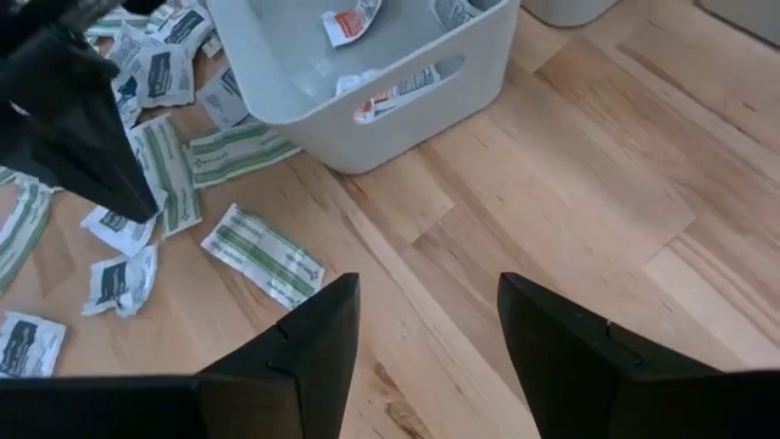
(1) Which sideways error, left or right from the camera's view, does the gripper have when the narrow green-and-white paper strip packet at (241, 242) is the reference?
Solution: right
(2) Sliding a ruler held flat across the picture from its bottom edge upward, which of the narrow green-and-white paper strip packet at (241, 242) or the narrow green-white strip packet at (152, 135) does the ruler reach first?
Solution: the narrow green-and-white paper strip packet
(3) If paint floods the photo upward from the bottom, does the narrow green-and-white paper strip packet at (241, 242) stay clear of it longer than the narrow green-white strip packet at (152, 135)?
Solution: no
